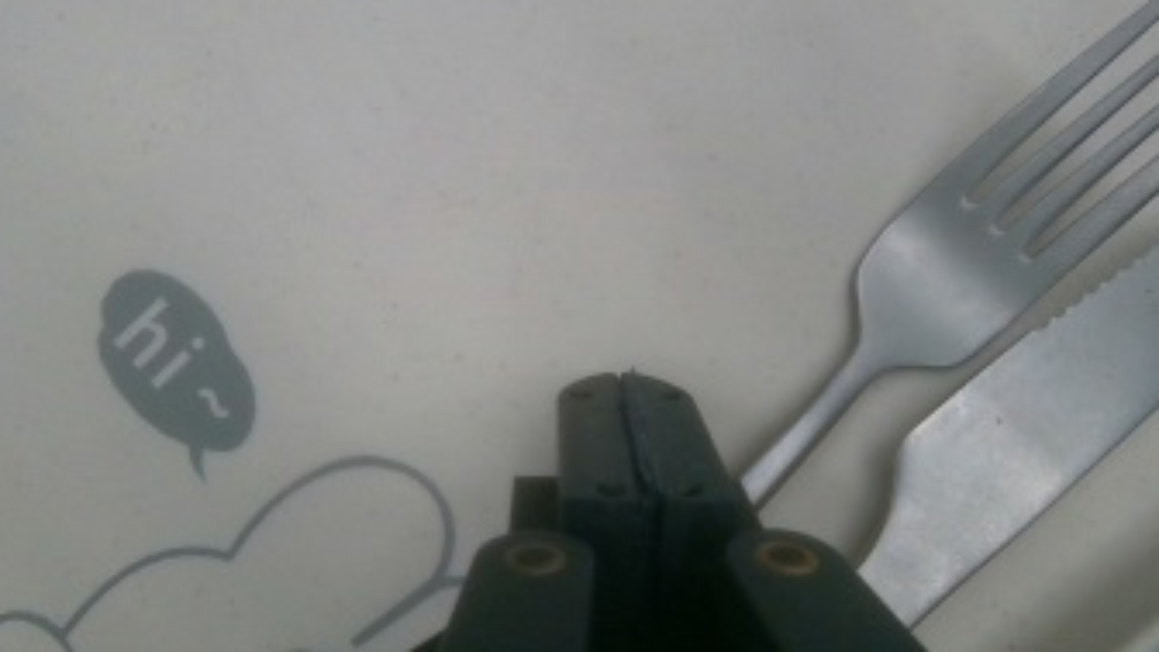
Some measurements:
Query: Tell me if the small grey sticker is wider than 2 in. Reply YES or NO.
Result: NO.
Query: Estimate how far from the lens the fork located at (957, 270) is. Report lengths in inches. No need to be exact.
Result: Approx. 5 in.
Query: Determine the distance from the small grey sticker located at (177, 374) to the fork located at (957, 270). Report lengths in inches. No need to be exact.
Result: Approx. 5 in.
